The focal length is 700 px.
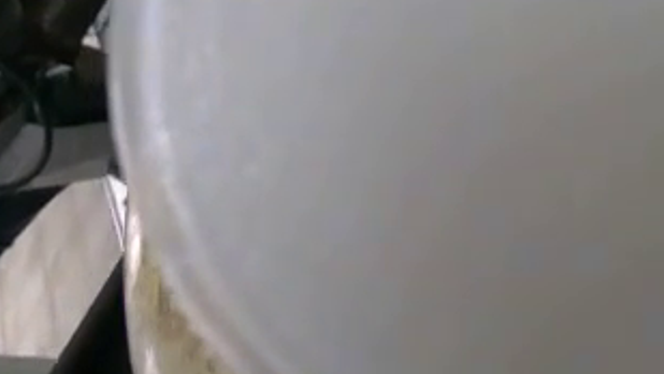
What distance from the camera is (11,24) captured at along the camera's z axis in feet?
1.610

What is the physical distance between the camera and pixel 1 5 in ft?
1.614

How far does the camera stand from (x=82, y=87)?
545 mm

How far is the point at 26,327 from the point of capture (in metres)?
3.297

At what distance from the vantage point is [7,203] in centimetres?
56.3
